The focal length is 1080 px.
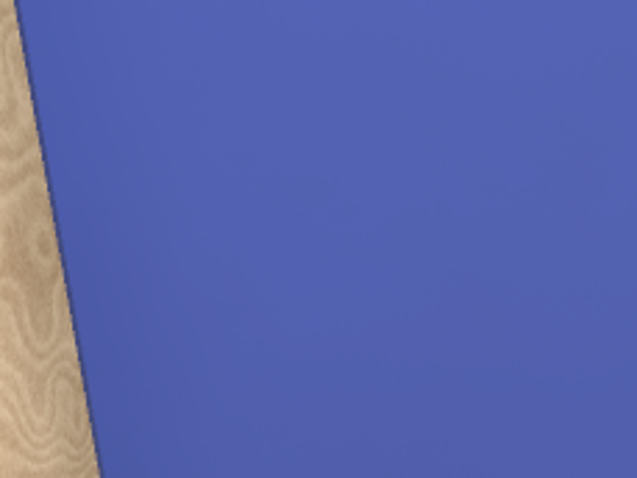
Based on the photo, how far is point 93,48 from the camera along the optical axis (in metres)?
0.220

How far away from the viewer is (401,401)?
0.725 feet

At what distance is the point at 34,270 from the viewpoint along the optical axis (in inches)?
9.39

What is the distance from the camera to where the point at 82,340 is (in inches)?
9.08

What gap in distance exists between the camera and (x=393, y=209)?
0.705 feet

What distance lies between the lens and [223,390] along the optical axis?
0.227 meters

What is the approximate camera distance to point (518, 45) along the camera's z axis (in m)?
0.205

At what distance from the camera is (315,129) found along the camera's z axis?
215 millimetres
